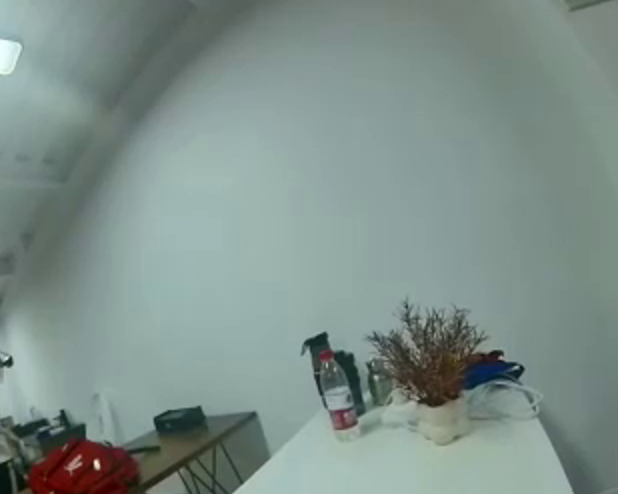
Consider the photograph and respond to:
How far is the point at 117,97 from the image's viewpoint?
2027mm

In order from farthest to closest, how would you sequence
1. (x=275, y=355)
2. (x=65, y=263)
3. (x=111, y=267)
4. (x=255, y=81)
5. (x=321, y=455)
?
1. (x=65, y=263)
2. (x=111, y=267)
3. (x=255, y=81)
4. (x=275, y=355)
5. (x=321, y=455)

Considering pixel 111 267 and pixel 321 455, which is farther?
pixel 111 267

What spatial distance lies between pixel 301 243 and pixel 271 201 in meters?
0.248

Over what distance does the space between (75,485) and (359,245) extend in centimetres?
143.2

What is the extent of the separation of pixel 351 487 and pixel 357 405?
41.9 cm

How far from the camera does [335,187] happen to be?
53.56 inches

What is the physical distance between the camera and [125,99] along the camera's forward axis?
1.978m

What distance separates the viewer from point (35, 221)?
2.564m

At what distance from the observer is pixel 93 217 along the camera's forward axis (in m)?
2.040

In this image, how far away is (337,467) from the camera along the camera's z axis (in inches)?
23.55

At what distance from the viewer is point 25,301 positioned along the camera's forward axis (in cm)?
266.9

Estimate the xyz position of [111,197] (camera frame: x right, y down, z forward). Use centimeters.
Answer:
(-137.8, -45.4, 195.7)

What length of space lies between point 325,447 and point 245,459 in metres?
0.864

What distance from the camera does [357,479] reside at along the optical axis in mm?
529

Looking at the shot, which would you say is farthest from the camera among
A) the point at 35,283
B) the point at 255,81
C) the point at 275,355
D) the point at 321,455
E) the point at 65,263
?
the point at 35,283

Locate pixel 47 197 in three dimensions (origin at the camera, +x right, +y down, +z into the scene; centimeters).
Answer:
(-256.3, -73.0, 244.6)

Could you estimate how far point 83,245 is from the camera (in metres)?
2.093

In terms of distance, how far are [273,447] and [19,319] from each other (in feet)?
13.112

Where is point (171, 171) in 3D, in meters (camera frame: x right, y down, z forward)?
(-0.772, -0.490, 1.727)

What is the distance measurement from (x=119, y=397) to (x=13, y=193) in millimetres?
2359

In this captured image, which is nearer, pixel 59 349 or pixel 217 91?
pixel 217 91

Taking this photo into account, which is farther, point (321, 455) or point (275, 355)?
point (275, 355)
